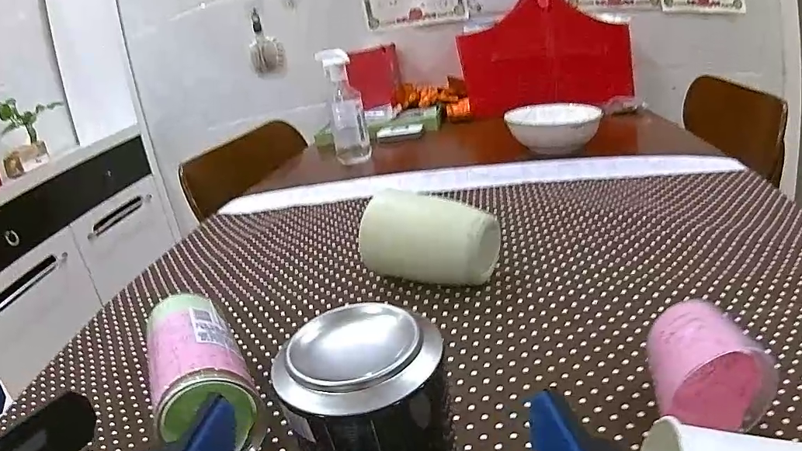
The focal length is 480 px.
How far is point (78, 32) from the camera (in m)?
1.29
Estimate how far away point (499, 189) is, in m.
0.59
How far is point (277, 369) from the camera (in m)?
0.17
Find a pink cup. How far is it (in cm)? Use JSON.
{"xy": [713, 379], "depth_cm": 18.7}
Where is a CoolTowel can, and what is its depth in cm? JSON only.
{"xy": [360, 386], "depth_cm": 15.0}
